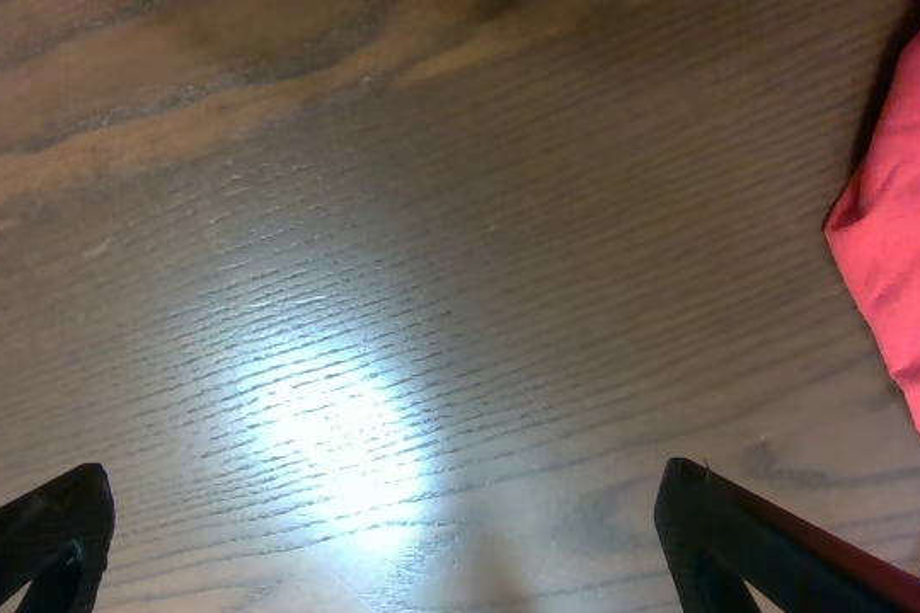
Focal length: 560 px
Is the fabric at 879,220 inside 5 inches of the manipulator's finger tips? No
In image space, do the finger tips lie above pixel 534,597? Yes
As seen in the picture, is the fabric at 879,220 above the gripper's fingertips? Yes
